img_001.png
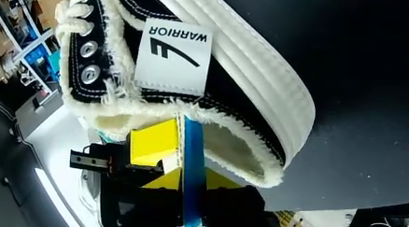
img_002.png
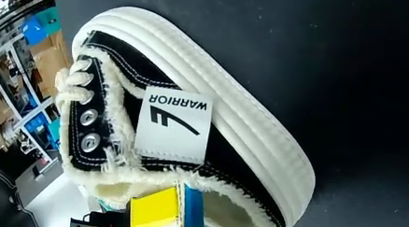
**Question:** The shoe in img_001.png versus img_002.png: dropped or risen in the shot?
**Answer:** risen

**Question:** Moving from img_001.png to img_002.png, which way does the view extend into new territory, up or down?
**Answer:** up

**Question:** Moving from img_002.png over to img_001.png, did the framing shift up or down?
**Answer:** down

